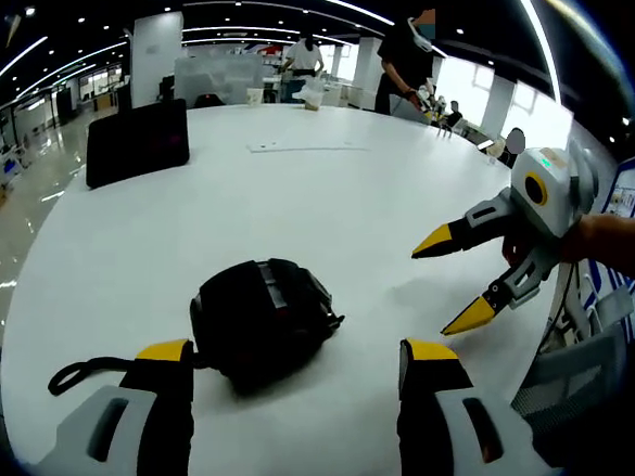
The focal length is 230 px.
Prompt: For point column 333, row 423 and the tape measure at column 264, row 320, which is farther from the camera? Format: JSON
Response: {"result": "point column 333, row 423"}

Prompt: For point column 339, row 294 and point column 367, row 413, which is farther from the camera? Format: JSON
Response: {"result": "point column 339, row 294"}

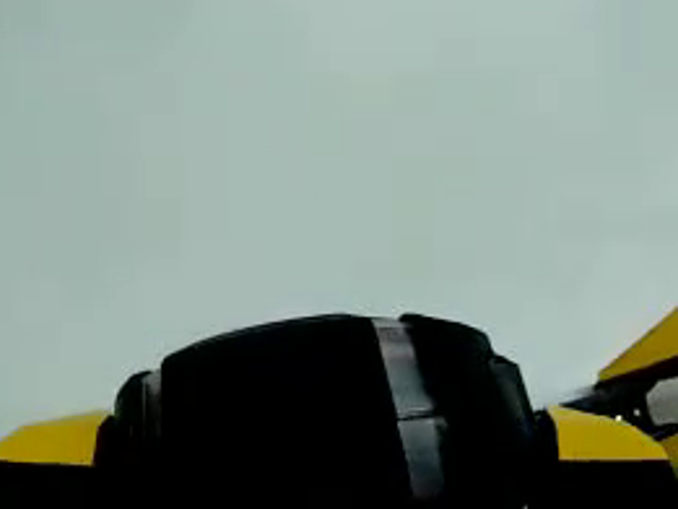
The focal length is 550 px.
Prompt: For point column 463, row 157 and the black tape measure case at column 313, row 455, which is farther from the camera? Format: JSON
Response: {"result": "point column 463, row 157"}

Prompt: For point column 614, row 201 and point column 448, row 14, which is farther from the camera? Format: JSON
Response: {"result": "point column 448, row 14"}

